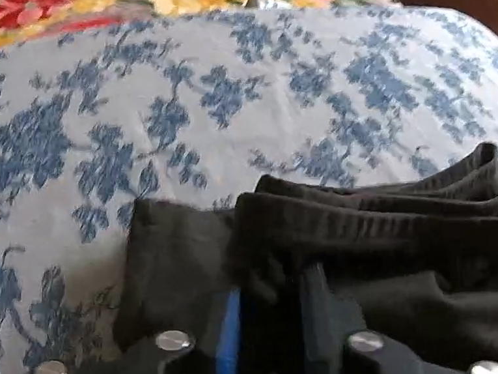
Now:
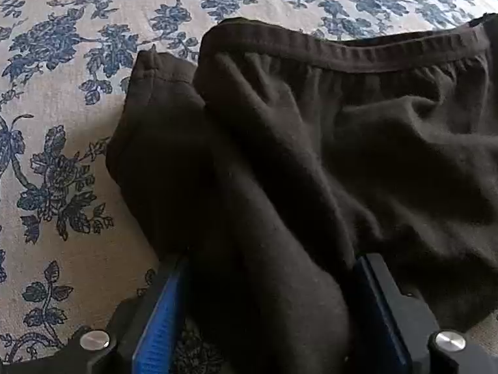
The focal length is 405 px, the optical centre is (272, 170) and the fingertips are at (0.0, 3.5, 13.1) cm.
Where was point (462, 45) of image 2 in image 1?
[482, 205]
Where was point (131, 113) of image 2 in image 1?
[135, 285]
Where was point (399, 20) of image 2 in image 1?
[409, 118]
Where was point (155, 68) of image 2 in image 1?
[155, 223]
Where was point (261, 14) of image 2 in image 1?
[266, 117]
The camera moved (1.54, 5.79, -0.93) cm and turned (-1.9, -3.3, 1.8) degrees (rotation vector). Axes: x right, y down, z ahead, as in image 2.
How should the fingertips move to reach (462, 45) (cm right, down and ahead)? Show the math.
Same point in image 1: (482, 205)
Lens distortion: too large to triangulate
Depth by eye ~ 17.6 cm
Right of the camera ~ 9.3 cm
Down from the camera ~ -6.1 cm
From the fingertips = (right, down, depth) - fingertips = (9.3, -6.1, 17.6) - (0.0, 3.5, 13.1) = (9.3, -9.6, 4.5) cm
Between the fingers? no
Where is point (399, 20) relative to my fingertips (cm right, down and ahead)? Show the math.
Same point in image 1: (409, 118)
Lens distortion: too large to triangulate
Depth by eye ~ 25.7 cm
Right of the camera ~ 8.8 cm
Down from the camera ~ -10.4 cm
From the fingertips = (right, down, depth) - fingertips = (8.8, -10.4, 25.7) - (0.0, 3.5, 13.1) = (8.8, -13.9, 12.6) cm
Between the fingers? no
